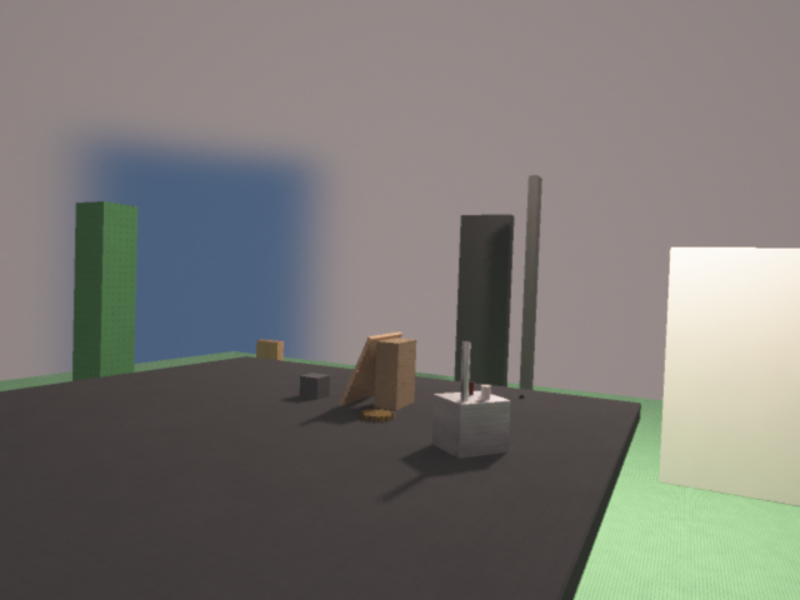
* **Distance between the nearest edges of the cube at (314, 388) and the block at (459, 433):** 11.5 in
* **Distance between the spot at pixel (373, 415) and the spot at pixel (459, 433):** 7.5 in
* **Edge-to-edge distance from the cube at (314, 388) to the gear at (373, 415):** 5.0 in
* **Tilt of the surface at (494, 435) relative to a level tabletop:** 90°
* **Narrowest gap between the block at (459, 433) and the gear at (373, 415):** 4.6 in
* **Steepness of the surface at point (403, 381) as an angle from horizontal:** 90°
